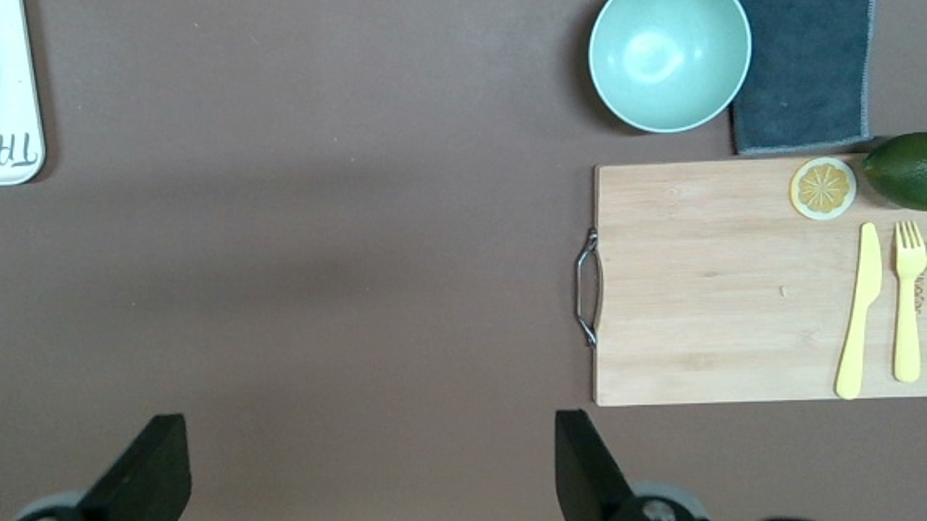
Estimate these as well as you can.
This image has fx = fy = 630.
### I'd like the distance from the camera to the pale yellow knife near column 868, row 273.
58.0 centimeters

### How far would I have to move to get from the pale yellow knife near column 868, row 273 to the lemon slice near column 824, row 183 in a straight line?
10.0 centimeters

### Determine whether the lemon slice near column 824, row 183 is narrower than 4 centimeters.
nope

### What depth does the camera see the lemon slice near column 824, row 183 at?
56.5 centimeters

